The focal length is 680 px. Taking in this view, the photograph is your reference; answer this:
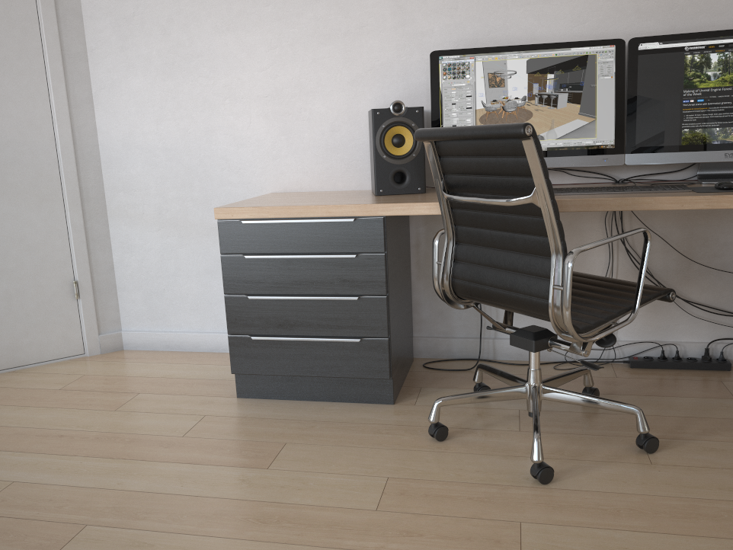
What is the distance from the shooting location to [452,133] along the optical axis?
1913 mm

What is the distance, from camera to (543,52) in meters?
2.54

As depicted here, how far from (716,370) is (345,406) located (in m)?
1.49

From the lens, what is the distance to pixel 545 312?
1903mm

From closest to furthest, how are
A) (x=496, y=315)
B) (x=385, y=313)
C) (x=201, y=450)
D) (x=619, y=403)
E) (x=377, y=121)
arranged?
(x=619, y=403) → (x=201, y=450) → (x=385, y=313) → (x=377, y=121) → (x=496, y=315)

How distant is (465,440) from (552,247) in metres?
0.73

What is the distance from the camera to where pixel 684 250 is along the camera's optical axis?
2.70 m

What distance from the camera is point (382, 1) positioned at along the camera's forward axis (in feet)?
9.00

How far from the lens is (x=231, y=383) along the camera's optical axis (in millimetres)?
2794

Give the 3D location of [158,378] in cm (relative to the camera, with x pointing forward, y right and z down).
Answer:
(290, -89, 44)

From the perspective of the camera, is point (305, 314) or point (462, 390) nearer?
point (305, 314)

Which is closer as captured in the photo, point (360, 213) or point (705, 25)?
point (360, 213)

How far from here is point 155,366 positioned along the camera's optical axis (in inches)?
120

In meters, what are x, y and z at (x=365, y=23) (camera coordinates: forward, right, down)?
(2.77, 0.00, -1.03)

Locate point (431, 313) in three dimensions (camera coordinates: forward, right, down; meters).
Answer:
(2.97, 0.29, 0.17)

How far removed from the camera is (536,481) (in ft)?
6.29

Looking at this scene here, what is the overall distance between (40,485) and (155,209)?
1473 mm

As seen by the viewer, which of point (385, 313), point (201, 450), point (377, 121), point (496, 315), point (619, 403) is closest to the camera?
point (619, 403)

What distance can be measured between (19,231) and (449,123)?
6.42 ft

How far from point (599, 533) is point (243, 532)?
0.89m

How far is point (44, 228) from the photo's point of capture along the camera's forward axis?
10.1ft

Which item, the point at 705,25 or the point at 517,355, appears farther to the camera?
the point at 517,355

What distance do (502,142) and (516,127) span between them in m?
0.12
